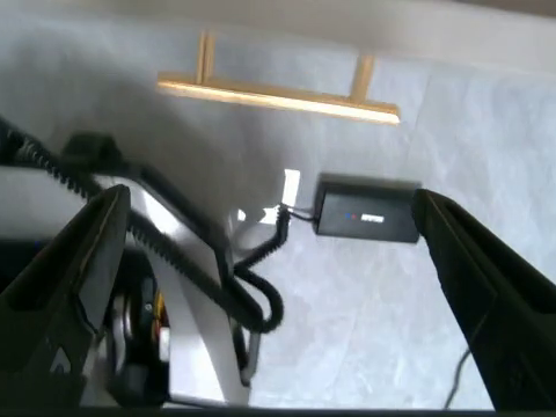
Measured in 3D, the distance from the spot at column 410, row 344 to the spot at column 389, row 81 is 23.7in.
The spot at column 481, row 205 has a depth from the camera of 30.8in.
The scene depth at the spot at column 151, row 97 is 24.5in.
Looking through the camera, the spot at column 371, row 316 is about 34.1in away.
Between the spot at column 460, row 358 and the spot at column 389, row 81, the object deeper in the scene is the spot at column 460, row 358.
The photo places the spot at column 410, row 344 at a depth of 35.8in.
